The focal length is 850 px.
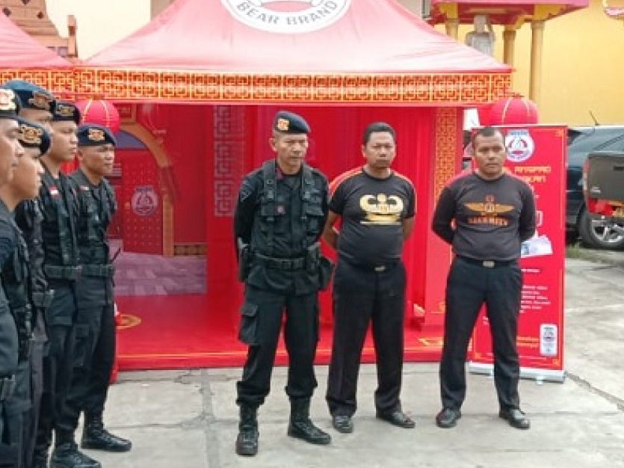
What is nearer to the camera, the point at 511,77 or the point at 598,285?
the point at 511,77

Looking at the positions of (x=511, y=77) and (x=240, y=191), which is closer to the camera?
(x=240, y=191)

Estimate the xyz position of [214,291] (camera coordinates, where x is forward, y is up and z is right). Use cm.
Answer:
(914, -62, -107)

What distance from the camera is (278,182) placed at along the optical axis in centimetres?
477

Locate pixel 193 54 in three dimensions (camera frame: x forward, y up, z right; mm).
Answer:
(5871, 1247, -826)

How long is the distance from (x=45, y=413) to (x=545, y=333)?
12.3 ft

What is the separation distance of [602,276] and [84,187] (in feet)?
27.0

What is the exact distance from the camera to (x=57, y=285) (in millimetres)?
3944

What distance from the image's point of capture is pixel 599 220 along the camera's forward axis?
1244cm

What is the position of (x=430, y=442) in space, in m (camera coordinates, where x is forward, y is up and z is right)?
(4.94, -1.22, 0.69)

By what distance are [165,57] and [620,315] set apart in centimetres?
547

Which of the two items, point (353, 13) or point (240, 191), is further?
point (353, 13)

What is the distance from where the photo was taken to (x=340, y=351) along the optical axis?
5168mm

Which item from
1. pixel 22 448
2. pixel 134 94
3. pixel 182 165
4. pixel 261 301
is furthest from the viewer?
pixel 182 165

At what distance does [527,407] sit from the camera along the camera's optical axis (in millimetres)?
5642

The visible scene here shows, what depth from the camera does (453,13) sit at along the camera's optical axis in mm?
16420

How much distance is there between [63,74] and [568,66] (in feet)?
59.0

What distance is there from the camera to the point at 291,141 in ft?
15.2

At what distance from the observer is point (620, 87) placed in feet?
70.7

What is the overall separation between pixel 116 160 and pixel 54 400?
5.82 m

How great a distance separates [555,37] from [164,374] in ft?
57.9

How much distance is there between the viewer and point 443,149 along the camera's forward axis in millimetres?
7347

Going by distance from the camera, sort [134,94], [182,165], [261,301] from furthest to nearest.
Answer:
1. [182,165]
2. [134,94]
3. [261,301]
